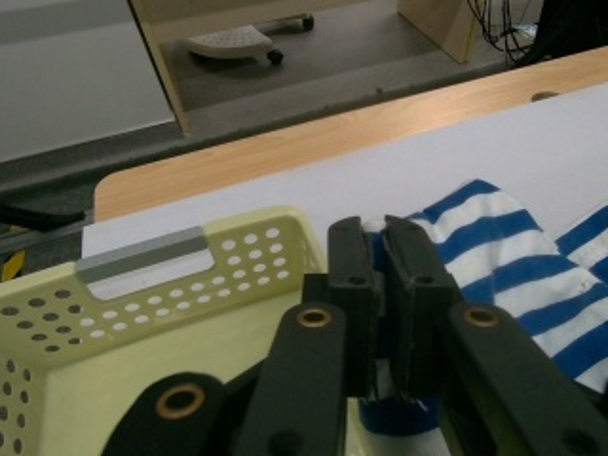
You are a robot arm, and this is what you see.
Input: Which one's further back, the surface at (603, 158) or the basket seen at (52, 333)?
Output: It's the surface at (603, 158).
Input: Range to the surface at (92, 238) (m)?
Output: I'd say 0.385 m.
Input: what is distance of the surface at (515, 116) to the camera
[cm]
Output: Approximately 44.9 cm.
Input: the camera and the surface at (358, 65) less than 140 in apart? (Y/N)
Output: Y.
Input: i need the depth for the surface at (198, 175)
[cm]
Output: Approximately 46.1 cm.
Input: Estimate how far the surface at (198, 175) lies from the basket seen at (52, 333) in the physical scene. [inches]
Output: Around 8.8 in.
